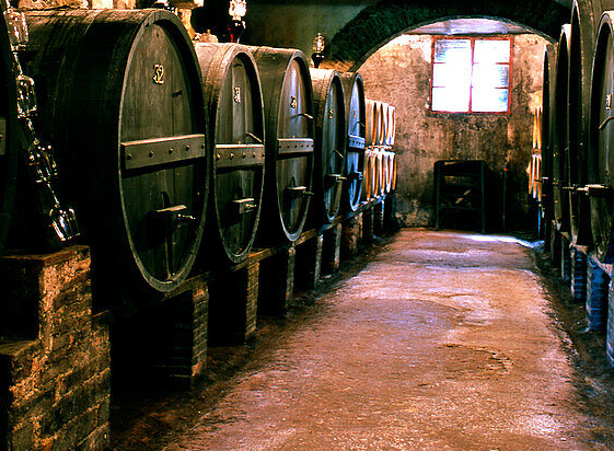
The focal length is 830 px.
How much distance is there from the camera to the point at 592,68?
198 inches

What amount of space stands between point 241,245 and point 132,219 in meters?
1.68

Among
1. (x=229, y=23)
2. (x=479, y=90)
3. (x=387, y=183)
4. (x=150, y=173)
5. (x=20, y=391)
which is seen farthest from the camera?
(x=479, y=90)

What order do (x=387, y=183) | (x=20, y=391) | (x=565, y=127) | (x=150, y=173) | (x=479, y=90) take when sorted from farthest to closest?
(x=479, y=90)
(x=387, y=183)
(x=565, y=127)
(x=150, y=173)
(x=20, y=391)

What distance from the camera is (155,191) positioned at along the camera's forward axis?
3.45 meters

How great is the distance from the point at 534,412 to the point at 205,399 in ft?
5.05

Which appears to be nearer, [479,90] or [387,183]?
[387,183]

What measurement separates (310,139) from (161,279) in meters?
2.93

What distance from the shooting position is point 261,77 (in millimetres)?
5581

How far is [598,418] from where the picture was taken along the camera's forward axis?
4060mm

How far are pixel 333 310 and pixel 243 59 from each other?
2.42 m

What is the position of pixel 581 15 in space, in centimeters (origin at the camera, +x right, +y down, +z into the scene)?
(174, -135, 553)

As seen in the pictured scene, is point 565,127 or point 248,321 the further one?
point 565,127

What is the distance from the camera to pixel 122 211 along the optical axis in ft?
9.88

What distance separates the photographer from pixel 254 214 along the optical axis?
199 inches

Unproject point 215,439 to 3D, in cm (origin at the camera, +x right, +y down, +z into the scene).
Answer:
(-39, 88, 346)

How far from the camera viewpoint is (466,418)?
3.91 metres

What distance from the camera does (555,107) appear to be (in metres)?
7.03

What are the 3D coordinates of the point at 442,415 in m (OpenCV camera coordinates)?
(0.60, 0.86, 3.94)

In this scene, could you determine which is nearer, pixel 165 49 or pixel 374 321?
pixel 165 49

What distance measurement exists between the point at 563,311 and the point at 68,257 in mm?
4899

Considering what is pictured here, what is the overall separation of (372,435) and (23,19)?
7.24ft

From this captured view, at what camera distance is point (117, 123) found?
2.97m
